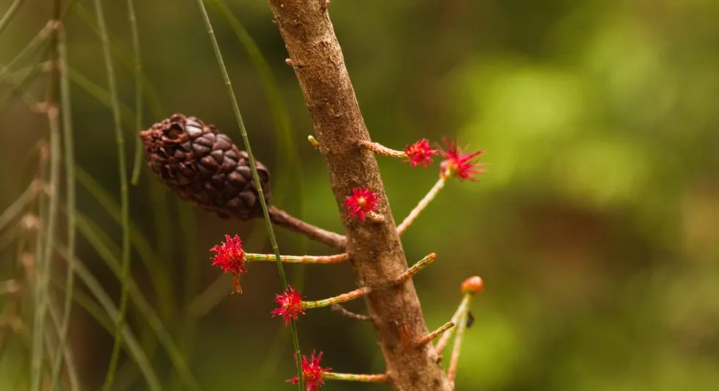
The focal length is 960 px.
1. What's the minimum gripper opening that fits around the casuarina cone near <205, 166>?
0.013 m
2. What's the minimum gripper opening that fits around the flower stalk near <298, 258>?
0.001 m
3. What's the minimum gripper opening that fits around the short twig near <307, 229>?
0.002 m
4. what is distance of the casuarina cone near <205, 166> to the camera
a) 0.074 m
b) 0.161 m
b
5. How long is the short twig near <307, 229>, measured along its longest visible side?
0.015 m
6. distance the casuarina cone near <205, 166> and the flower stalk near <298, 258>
0.025 m
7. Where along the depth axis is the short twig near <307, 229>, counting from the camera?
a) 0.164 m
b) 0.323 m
a
